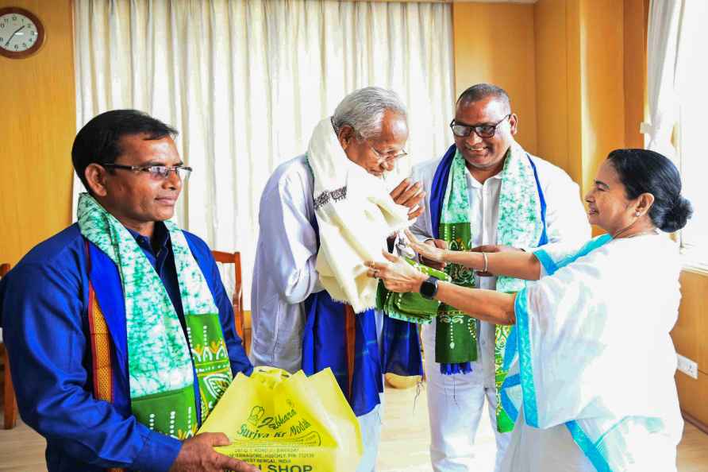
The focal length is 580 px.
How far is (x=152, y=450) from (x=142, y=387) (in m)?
0.14

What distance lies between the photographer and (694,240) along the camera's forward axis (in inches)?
144

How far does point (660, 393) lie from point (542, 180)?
1.03 metres

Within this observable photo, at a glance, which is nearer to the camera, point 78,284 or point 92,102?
point 78,284

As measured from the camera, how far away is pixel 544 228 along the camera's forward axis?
7.57ft

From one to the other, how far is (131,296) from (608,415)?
1249 mm

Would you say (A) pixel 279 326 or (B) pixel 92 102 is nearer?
(A) pixel 279 326

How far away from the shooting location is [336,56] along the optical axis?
4855 mm

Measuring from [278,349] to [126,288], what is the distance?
0.66 m

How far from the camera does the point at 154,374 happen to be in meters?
1.30

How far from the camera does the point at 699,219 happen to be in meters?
3.64

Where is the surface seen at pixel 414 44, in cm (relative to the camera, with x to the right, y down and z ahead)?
(52, -162, 494)

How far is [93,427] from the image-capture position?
47.6 inches

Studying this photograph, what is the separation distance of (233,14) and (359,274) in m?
3.65

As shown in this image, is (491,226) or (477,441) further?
(477,441)

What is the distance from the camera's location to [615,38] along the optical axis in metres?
4.15

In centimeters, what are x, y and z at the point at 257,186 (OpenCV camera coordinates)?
(-80, -41, 484)

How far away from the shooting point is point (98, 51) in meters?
4.55

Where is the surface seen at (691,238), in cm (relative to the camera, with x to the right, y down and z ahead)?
(213, 2, 367)

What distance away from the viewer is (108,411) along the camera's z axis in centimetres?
125

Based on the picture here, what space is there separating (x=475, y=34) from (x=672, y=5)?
5.77ft

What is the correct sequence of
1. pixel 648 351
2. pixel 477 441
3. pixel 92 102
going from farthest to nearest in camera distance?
pixel 92 102 > pixel 477 441 > pixel 648 351

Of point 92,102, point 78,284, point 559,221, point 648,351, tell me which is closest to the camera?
point 78,284
